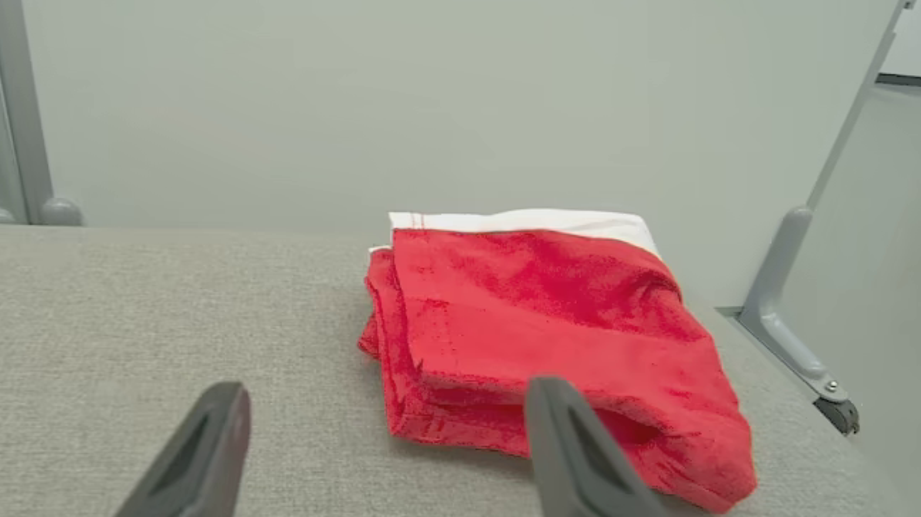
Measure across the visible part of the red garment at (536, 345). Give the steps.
Real size: about 15.4 cm
Endpoints: (374, 307), (732, 392)
Size in pixels = sqrt((732 - 374)^2 + (392 - 307)^2) = 368 px
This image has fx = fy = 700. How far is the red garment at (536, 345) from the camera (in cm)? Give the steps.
Depth = focal length * real size / size in pixels = 700 * 15.4 / 368 = 29.3 cm
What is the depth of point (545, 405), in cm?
9.8
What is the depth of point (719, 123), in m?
0.805
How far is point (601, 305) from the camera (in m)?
0.337
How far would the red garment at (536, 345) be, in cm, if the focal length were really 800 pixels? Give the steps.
Depth = focal length * real size / size in pixels = 800 * 15.4 / 368 = 33.5 cm
